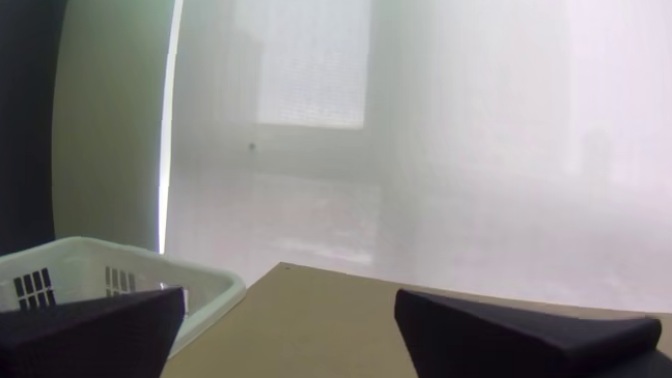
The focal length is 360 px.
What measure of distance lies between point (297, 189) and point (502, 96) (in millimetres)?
446

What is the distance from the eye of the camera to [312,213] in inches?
28.22

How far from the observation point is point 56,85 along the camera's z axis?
34.24 inches

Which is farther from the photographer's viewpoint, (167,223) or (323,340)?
(167,223)

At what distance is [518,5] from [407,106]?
32.2cm

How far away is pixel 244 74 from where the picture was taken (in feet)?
2.338

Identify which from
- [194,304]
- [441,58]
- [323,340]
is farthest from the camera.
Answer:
[441,58]

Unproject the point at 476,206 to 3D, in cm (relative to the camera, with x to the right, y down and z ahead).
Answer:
(26.9, 3.1, 64.7)

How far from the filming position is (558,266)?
2.023ft

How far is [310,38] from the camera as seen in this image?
0.673 meters

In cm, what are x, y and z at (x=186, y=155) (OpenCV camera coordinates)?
(-34.2, -8.0, 77.0)

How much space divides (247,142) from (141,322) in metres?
0.687

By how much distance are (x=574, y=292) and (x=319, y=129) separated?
0.633 metres

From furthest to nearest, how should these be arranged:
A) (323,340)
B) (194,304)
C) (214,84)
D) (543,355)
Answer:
(214,84)
(194,304)
(323,340)
(543,355)

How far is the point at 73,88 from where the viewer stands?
2.779 ft

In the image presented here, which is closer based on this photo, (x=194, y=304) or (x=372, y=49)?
(x=194, y=304)

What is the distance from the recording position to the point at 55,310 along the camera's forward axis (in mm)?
52

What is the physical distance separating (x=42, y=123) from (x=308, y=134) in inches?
36.43

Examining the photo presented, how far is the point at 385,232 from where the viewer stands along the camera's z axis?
69.0 centimetres

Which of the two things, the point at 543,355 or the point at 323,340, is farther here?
the point at 323,340

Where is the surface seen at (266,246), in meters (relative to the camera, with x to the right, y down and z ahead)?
(-0.149, 0.124, 0.749)

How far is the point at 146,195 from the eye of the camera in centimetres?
81.3

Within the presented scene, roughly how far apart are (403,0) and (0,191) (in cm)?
122.3
